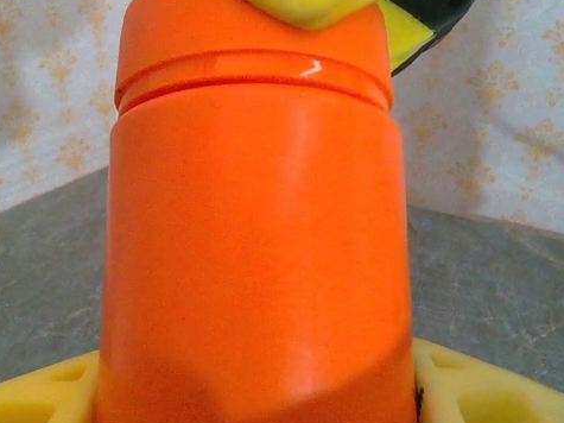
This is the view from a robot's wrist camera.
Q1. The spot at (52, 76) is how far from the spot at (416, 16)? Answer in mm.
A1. They're about 564 mm apart.

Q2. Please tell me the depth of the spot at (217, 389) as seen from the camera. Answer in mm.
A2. Depth: 58 mm.

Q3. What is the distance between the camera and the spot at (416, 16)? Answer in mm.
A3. 134 mm.

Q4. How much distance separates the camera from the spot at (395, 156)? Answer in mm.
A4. Looks like 75 mm.

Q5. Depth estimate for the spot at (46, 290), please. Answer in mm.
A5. I'd estimate 420 mm.

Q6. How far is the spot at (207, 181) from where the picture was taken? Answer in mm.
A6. The spot at (207, 181) sits about 60 mm away.

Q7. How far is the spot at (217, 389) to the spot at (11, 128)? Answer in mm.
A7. That's roughly 591 mm.

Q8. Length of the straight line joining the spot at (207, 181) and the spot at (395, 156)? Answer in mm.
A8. roughly 32 mm

